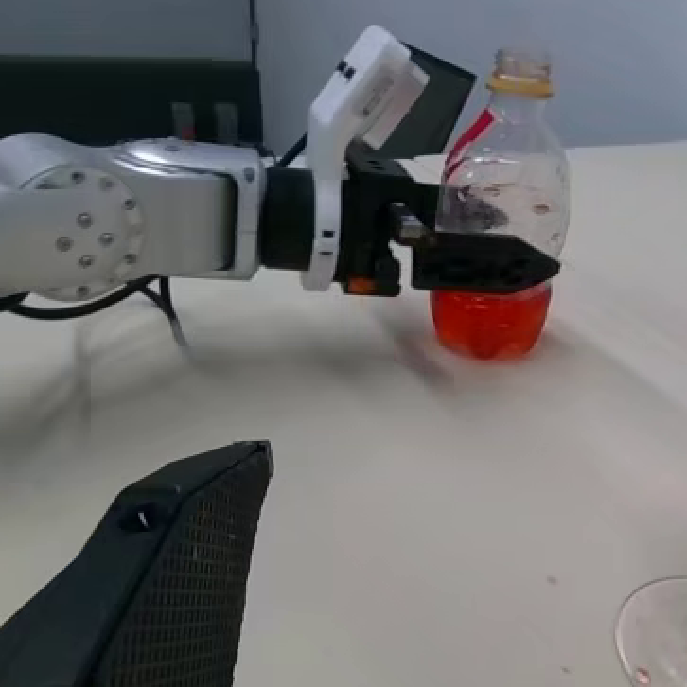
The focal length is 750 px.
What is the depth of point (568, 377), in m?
0.401
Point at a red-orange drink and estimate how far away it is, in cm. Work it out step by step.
Location: (485, 326)
Opposite edges: (437, 328), (544, 321)
Size in the image = sqrt((544 - 437)**2 + (328 - 321)**2) = 107 px
True size ~ 5.8 cm
Distance from the camera = focal length * true size / size in the image = 750 * 5.8 / 107 = 40.7 cm
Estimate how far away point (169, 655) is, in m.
0.070
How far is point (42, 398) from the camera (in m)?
0.345
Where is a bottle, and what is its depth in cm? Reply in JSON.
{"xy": [506, 169], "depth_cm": 34.4}
